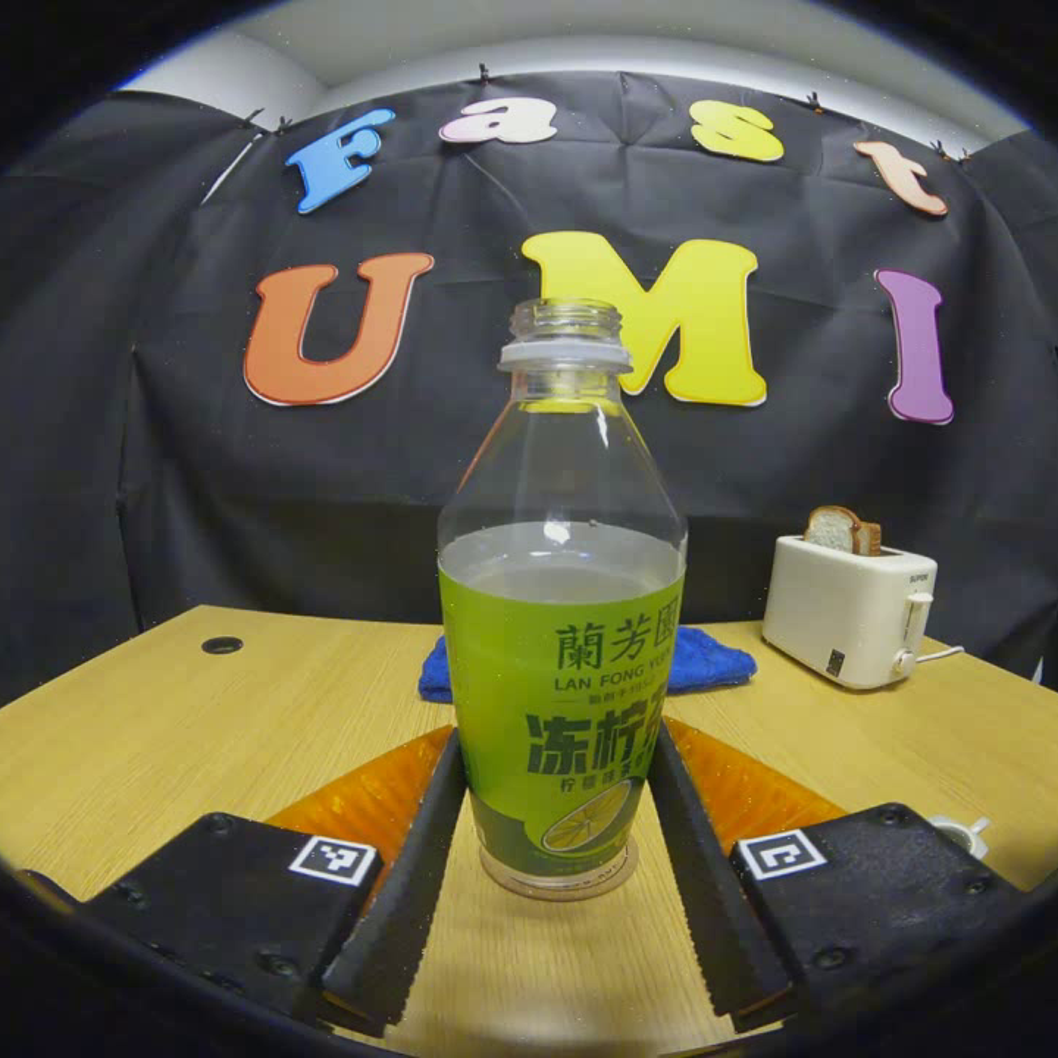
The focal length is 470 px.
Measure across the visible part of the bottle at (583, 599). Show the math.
Actual size ≈ 5.2 cm
Opposite edges: (443, 599), (679, 599)
Apparent size = 679 − 443 = 236 px
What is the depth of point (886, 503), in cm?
57.9
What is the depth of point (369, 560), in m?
0.582
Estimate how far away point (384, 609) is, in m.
0.597
